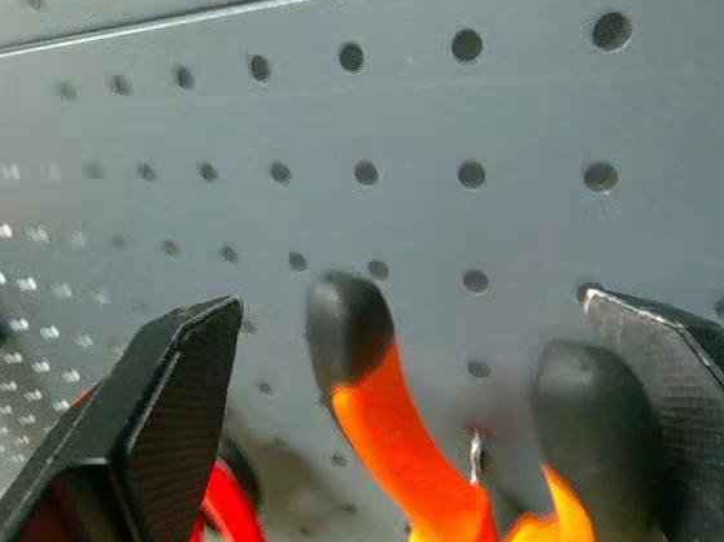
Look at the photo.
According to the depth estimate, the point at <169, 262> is 6.9 inches from the camera.
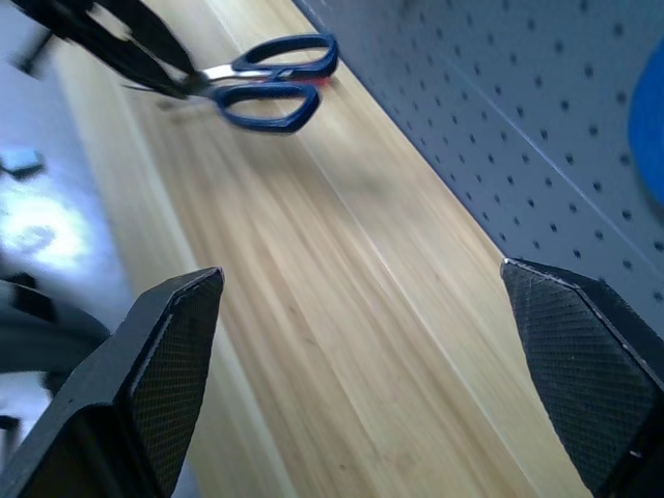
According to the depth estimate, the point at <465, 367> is 11.9 inches from the camera.
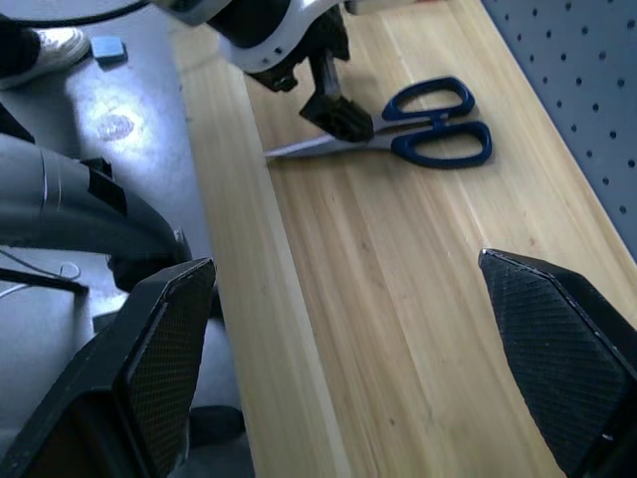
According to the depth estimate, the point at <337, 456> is 9.1 inches from the camera.
